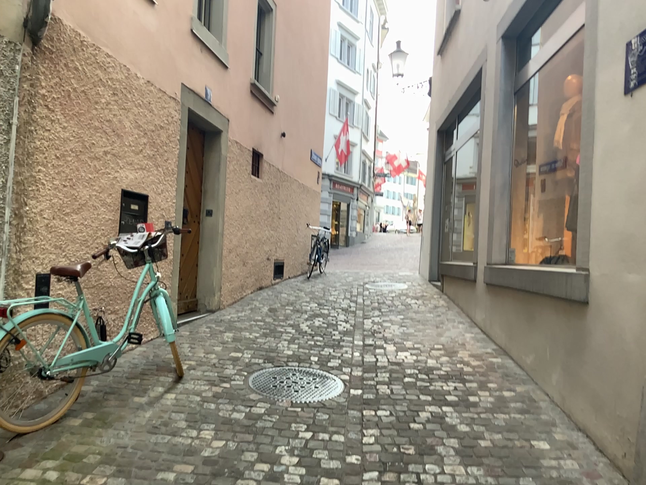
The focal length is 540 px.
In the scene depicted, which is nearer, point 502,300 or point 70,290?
point 70,290

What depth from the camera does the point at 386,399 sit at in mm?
3629

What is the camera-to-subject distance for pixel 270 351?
464cm

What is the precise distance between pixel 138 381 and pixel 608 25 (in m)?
3.67

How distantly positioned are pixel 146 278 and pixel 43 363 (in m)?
0.88

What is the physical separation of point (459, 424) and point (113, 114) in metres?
3.20

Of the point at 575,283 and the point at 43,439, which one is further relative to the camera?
the point at 575,283

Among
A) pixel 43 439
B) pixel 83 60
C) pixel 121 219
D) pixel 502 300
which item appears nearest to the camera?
pixel 43 439

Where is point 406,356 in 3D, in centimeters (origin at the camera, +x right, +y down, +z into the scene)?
(77, 98, 464)

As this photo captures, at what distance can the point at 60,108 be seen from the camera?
3350 millimetres

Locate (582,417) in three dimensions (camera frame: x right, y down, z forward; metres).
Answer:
(1.56, 1.02, 3.15)

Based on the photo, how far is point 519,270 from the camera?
14.4 feet

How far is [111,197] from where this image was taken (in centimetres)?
399

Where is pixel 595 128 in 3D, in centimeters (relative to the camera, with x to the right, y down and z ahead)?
(166, -68, 320)

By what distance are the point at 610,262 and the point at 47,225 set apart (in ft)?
10.8

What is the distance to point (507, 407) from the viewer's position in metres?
3.48

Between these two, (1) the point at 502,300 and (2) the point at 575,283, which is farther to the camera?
(1) the point at 502,300

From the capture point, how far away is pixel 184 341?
485 centimetres

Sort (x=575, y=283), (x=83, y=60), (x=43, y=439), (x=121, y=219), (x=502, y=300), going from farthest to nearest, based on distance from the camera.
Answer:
(x=502, y=300) → (x=121, y=219) → (x=83, y=60) → (x=575, y=283) → (x=43, y=439)

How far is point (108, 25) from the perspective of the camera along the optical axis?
12.6ft

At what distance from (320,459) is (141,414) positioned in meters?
1.13

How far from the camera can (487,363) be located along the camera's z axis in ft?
14.5

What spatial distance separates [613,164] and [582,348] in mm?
1102
